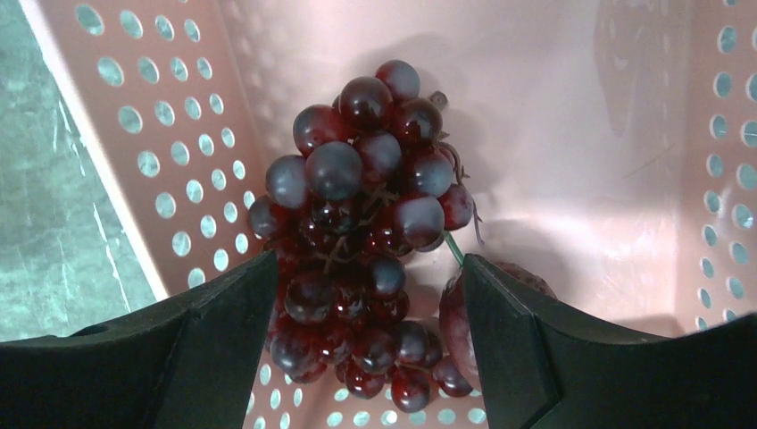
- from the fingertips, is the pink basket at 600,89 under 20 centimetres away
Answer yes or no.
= Yes
